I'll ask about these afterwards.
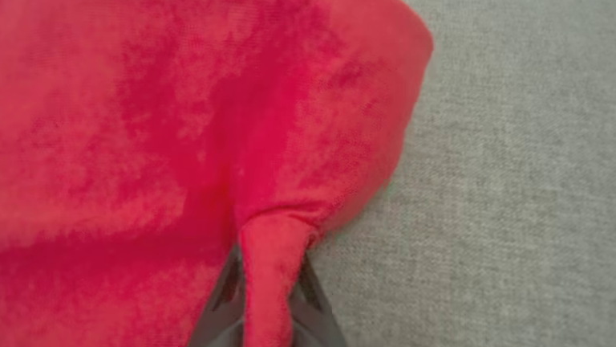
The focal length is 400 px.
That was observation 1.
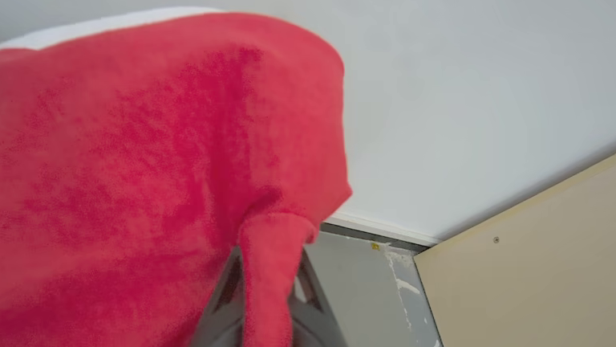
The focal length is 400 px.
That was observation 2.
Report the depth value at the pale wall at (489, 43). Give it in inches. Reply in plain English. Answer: About 19.5 inches.
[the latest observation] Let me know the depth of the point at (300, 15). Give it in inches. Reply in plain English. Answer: Looks like 17.2 inches.
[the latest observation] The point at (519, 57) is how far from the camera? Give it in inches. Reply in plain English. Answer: It's 20.3 inches away.
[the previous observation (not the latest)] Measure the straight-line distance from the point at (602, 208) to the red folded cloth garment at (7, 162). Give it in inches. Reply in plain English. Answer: Approximately 5.9 inches.
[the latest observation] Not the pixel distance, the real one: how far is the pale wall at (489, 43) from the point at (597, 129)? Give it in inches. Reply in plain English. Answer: About 10.9 inches.
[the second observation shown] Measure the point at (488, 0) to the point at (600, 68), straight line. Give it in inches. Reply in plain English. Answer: Around 8.1 inches, point to point.
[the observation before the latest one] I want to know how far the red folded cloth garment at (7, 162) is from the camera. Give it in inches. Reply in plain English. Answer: Estimated at 3.7 inches.
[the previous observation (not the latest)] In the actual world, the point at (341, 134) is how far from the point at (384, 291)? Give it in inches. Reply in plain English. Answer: I get 1.5 inches.
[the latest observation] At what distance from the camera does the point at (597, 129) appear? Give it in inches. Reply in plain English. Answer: The camera is 24.8 inches from the point at (597, 129).
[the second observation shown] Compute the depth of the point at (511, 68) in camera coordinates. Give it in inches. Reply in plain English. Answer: 20.7 inches from the camera.
